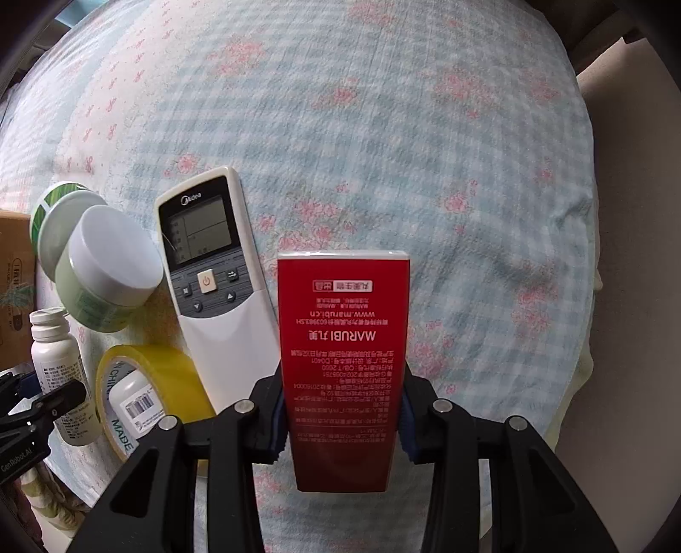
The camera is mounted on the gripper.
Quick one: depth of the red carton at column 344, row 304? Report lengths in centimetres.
The range from the camera to the red carton at column 344, row 304 is 7.8 centimetres.

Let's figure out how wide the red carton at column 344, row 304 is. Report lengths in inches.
Width-wise, the red carton at column 344, row 304 comes in at 1.6 inches.

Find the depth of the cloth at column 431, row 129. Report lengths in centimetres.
The distance between the lens and the cloth at column 431, row 129 is 17.8 centimetres.

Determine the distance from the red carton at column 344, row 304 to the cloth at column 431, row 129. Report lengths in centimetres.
In the real scene, the red carton at column 344, row 304 and the cloth at column 431, row 129 are separated by 17.9 centimetres, point to point.

